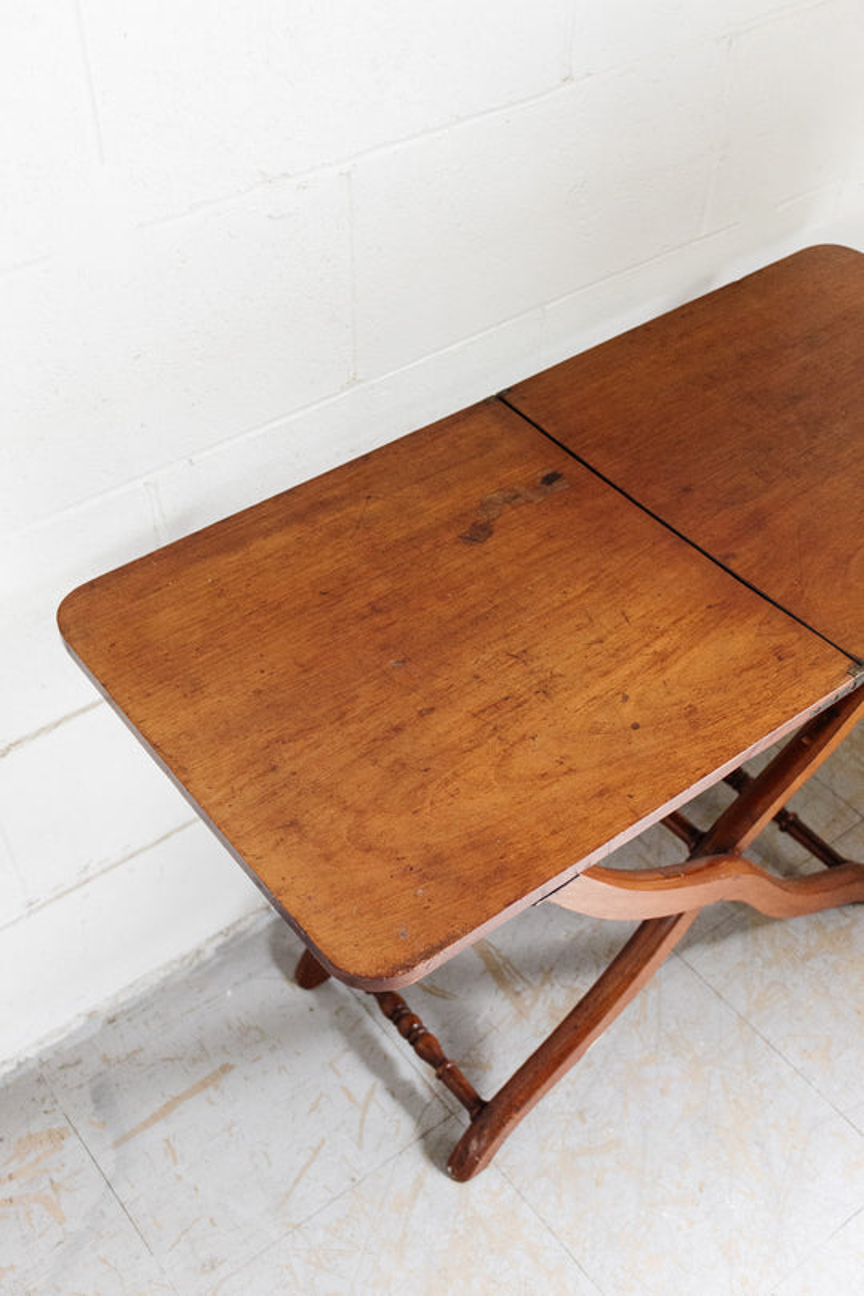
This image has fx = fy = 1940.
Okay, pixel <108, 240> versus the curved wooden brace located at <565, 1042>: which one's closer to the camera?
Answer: pixel <108, 240>
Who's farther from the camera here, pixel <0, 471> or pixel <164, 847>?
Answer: pixel <164, 847>
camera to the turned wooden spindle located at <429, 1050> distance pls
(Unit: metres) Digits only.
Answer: 1.94
